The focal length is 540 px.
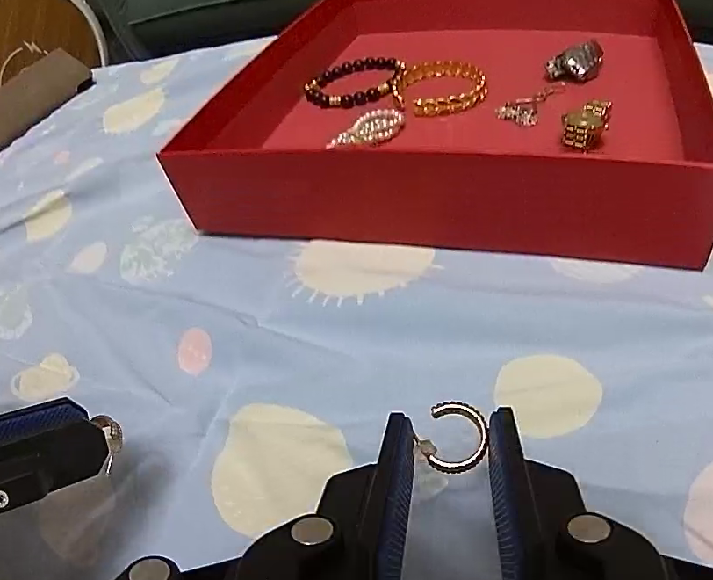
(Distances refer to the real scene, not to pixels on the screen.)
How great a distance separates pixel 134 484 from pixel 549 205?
0.602 ft

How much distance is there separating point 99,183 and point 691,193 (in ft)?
1.15

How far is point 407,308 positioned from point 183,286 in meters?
0.11

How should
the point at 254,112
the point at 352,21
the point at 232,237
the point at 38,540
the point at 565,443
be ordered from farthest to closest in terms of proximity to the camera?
the point at 352,21 > the point at 254,112 > the point at 232,237 > the point at 38,540 > the point at 565,443

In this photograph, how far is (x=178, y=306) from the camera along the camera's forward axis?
0.24 meters

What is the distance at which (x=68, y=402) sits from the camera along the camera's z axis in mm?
159

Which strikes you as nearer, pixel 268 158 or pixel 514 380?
pixel 514 380

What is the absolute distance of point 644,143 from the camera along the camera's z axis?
0.771 feet

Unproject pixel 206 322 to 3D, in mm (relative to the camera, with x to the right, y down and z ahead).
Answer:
(-65, 14, 227)

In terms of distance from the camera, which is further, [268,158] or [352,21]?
[352,21]

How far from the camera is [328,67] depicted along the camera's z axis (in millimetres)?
368

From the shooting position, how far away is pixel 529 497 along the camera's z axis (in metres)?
0.08

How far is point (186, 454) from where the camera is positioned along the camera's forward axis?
0.18 metres

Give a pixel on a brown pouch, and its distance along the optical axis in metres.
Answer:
(9, 121), 0.521 metres

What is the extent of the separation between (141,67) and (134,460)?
0.47m

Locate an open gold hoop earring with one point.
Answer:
[459, 439]

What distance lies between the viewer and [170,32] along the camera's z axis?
1.12 m

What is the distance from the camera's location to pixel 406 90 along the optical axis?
1.058 feet

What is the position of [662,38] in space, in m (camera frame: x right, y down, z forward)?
(0.198, -0.171, 0.290)
